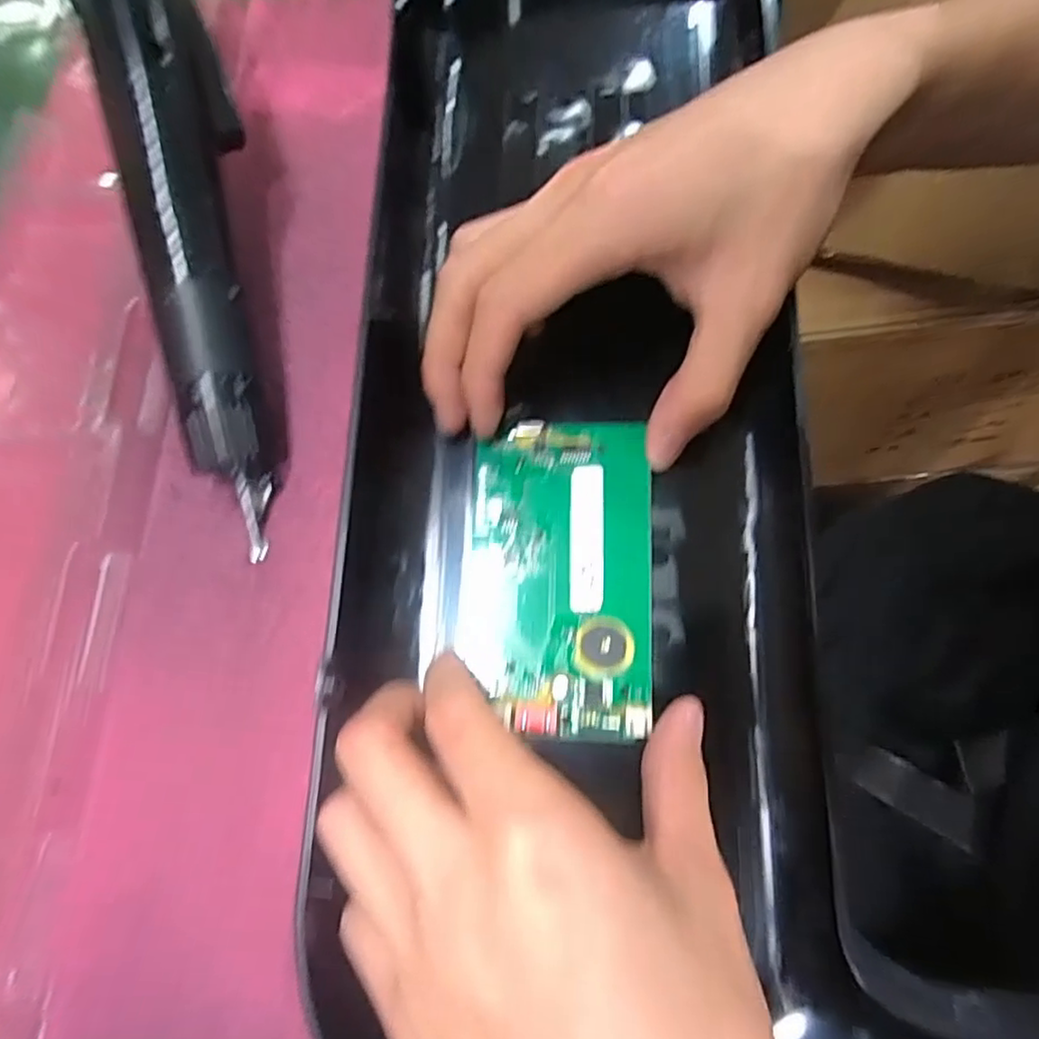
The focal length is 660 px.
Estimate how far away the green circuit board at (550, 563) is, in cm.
22.1
